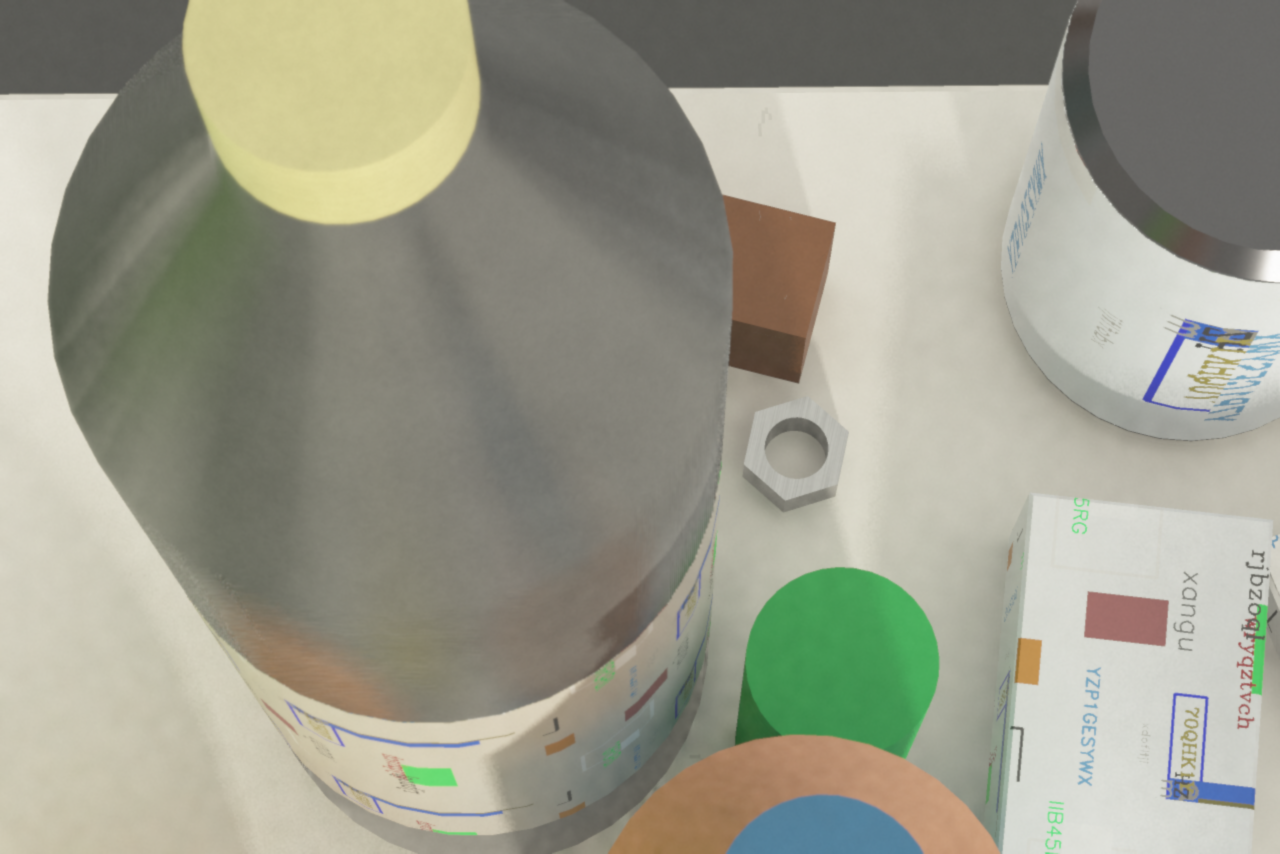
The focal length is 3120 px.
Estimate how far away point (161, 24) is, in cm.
135.9
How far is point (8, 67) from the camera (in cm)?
135.4
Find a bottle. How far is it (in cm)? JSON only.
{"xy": [417, 393], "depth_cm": 36.0}
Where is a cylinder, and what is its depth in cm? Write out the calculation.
Pixel: (839, 662)
Edge pixels: (746, 652), (938, 668)
Apparent span = √((938 - 746)² + (668 - 652)²) = 193 px
Physical span ≈ 3.3 cm
Depth = focal length × physical span / apparent span = 3120 × 3.3 / 193 = 53.3 cm
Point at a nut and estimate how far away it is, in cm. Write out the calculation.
Pixel: (801, 421)
Edge pixels: (783, 511), (807, 396)
Apparent span = √((807 - 783)² + (511 - 396)²) = 117 px
Physical span ≈ 2.4 cm
Depth = focal length × physical span / apparent span = 3120 × 2.4 / 117 = 64.0 cm
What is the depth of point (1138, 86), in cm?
53.7
